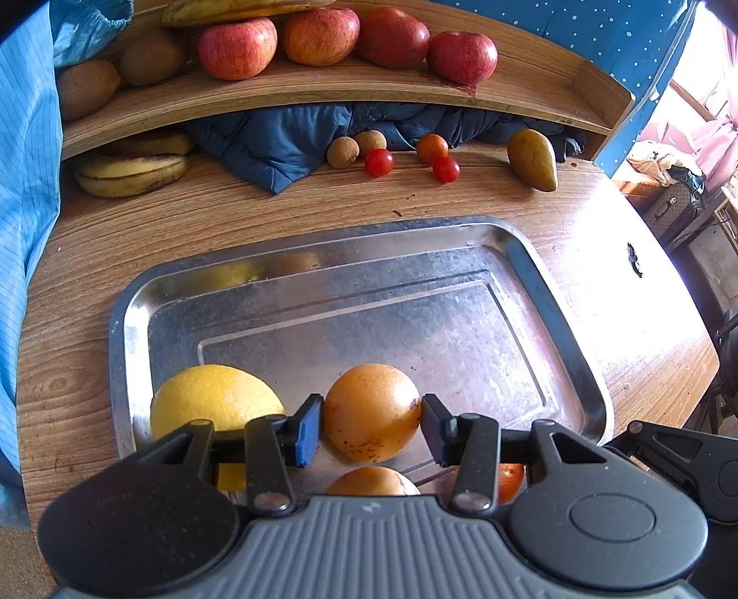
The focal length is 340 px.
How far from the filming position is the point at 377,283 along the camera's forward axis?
22.3 centimetres

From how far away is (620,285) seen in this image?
0.934 feet

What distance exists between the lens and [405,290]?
225 mm

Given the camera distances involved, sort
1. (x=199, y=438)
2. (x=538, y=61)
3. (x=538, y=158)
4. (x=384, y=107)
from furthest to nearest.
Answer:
(x=538, y=61), (x=538, y=158), (x=384, y=107), (x=199, y=438)

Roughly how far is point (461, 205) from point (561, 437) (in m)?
0.243

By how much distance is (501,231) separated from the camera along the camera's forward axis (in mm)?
257

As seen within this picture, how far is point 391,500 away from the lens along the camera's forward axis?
6.1 cm

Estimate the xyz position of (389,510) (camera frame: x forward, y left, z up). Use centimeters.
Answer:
(5.8, -0.3, -3.7)

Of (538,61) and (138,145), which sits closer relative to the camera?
(138,145)

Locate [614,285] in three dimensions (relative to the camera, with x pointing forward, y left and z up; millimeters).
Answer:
(283, -245, 34)

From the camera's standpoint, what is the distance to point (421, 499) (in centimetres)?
6.1

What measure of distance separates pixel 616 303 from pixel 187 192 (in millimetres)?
398

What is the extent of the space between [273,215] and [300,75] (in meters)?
0.126

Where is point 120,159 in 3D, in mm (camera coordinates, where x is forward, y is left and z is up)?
(198, 205, 129)

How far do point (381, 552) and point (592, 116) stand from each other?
543 mm

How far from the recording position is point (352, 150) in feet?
0.841

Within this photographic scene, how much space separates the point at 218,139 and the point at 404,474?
280 millimetres

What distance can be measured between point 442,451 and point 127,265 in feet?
0.746

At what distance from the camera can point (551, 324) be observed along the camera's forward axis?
234mm

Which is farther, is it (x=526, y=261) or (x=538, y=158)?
(x=538, y=158)

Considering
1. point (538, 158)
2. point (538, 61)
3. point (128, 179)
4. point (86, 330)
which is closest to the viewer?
point (86, 330)

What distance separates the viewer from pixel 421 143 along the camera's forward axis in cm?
28.2
